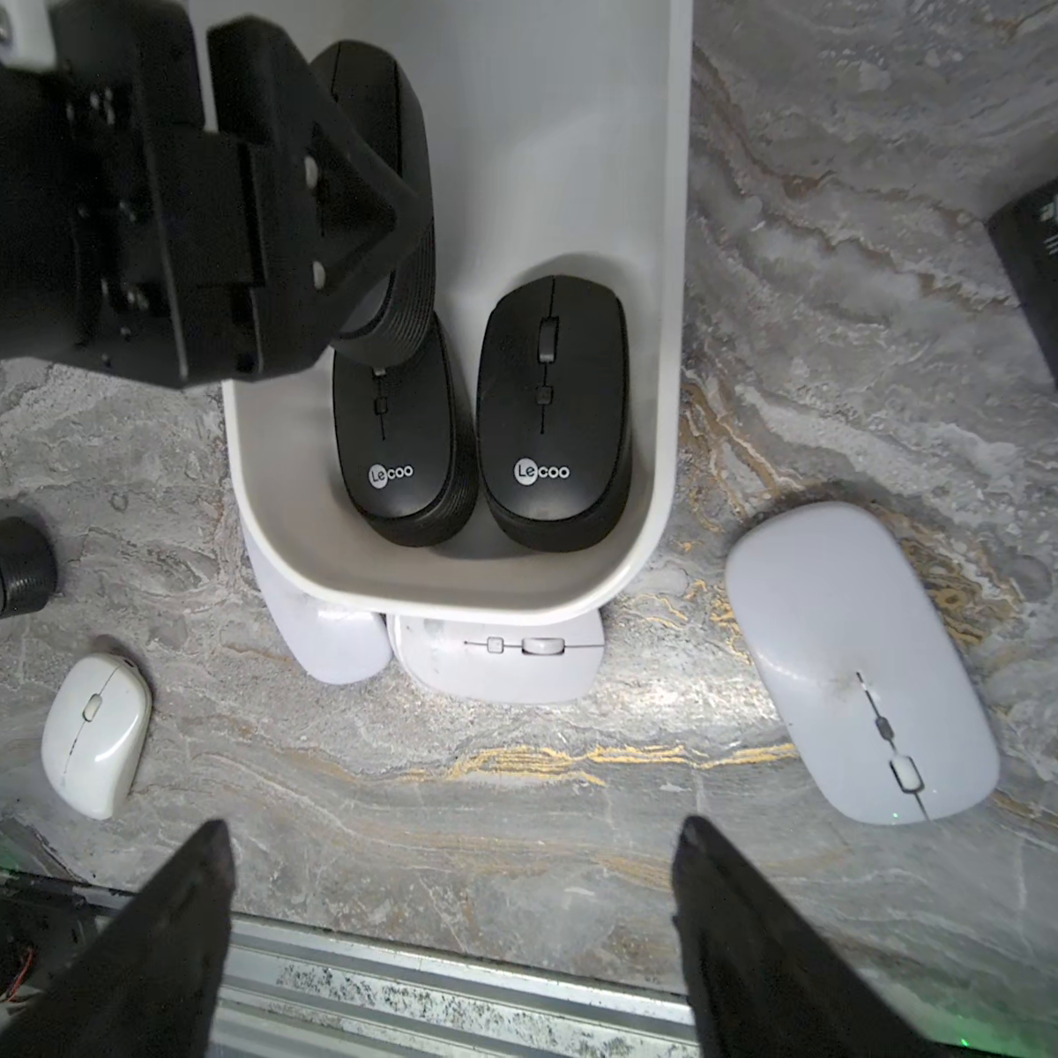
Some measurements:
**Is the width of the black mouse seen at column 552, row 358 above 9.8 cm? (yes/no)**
No.

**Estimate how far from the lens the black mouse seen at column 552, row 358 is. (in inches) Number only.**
8.4

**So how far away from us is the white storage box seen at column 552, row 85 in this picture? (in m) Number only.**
0.228

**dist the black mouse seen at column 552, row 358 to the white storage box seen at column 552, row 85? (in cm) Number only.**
10.2

